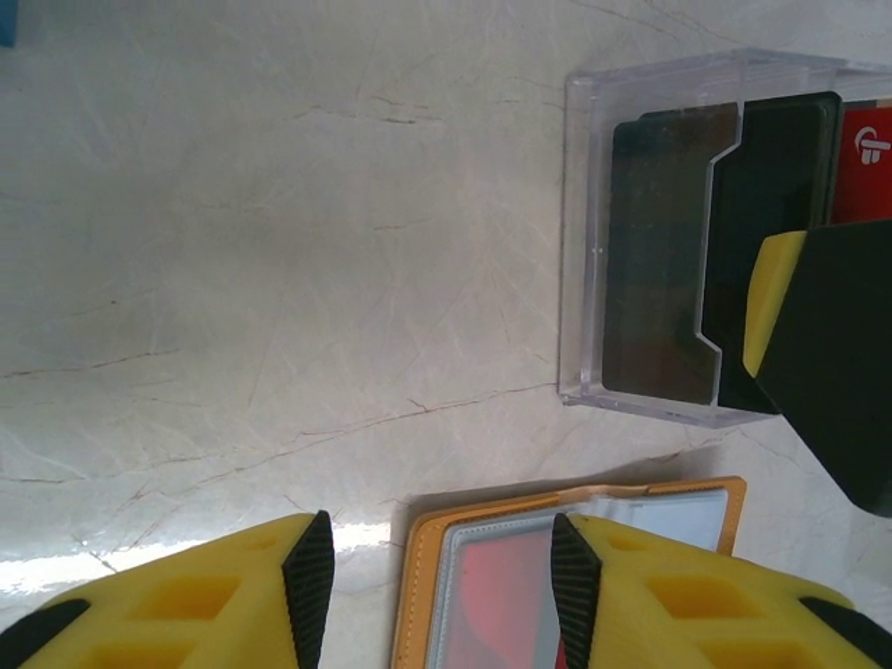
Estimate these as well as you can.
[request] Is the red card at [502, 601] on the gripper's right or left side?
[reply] right
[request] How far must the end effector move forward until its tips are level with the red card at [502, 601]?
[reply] 52 mm
